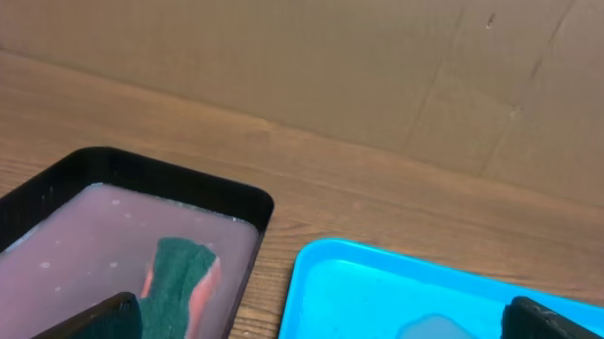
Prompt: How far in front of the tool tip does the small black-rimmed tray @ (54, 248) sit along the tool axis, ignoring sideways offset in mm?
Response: 159 millimetres

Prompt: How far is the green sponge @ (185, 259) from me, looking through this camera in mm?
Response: 268 millimetres

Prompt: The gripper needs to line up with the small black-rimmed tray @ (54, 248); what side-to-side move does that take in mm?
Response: 203 millimetres to the left

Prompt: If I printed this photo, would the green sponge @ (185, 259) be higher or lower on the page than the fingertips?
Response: higher

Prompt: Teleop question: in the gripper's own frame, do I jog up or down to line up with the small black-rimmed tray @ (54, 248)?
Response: down

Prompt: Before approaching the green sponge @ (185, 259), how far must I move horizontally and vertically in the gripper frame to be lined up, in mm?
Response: 98 millimetres to the left, then 96 millimetres down

